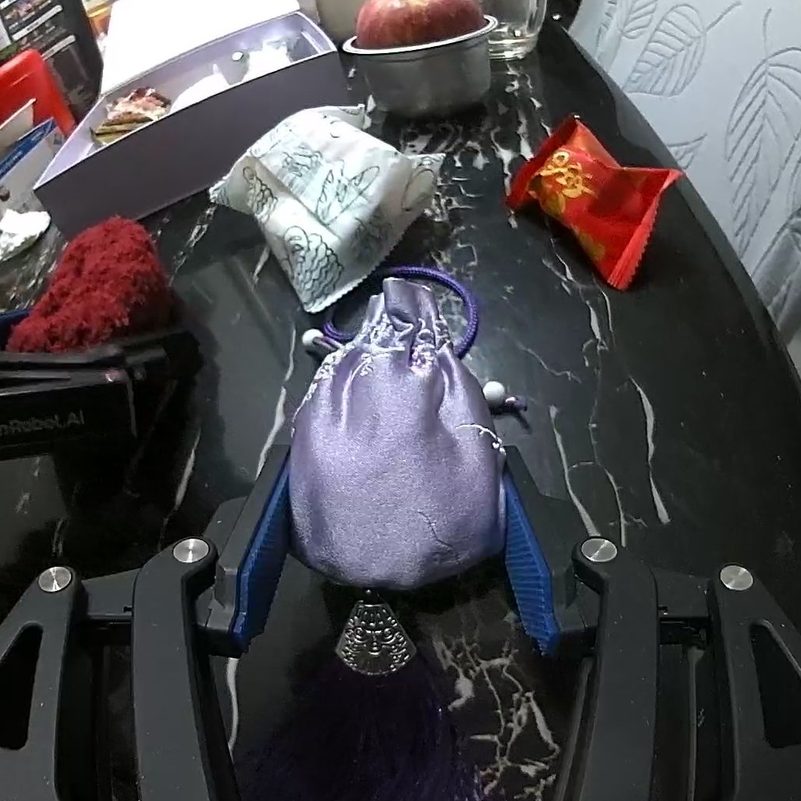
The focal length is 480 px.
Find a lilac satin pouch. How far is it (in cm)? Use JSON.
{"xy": [394, 467], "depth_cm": 9.7}
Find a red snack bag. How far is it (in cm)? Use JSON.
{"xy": [606, 203], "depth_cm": 16.5}
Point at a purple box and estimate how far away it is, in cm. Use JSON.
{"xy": [208, 26], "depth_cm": 40.3}
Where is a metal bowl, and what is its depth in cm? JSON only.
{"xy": [425, 80], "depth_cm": 25.0}
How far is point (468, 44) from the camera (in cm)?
23.6
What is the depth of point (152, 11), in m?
0.429
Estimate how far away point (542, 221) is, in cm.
20.1
